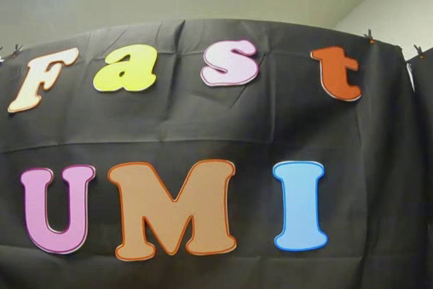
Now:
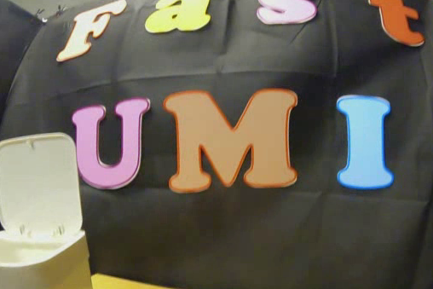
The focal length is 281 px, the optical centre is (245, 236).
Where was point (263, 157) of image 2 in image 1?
[203, 227]
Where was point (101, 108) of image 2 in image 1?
[48, 172]
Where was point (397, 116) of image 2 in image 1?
[331, 177]
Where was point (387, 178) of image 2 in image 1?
[321, 239]
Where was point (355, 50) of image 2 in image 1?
[291, 113]
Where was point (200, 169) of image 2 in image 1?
[144, 239]
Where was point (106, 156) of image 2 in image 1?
[55, 221]
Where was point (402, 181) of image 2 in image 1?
[336, 240]
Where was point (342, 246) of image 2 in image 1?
out of view
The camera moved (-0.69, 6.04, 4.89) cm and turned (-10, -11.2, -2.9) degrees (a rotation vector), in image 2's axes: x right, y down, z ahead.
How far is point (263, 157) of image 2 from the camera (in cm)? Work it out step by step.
In image 1: (203, 227)
Lens distortion: too large to triangulate
Depth: about 66.3 cm
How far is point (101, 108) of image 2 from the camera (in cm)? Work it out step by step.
In image 1: (48, 172)
Lens distortion: too large to triangulate
Depth: about 69.9 cm
